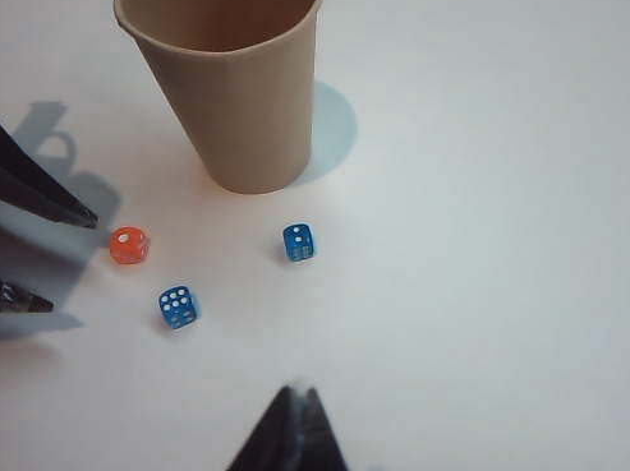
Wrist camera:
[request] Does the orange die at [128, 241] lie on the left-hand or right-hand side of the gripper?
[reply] left
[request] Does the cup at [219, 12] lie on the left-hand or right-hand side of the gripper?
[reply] left
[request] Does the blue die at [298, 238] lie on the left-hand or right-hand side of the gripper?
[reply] left
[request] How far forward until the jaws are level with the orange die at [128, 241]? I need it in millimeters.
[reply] 128mm
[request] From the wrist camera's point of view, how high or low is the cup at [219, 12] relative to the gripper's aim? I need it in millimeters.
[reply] up by 4mm
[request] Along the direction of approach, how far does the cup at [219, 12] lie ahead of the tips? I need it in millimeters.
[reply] 193mm
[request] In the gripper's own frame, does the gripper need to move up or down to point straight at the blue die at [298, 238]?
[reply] down
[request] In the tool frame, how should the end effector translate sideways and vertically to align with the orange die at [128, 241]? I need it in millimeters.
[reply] left by 88mm, down by 75mm
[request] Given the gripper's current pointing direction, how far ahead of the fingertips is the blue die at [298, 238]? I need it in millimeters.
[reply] 129mm
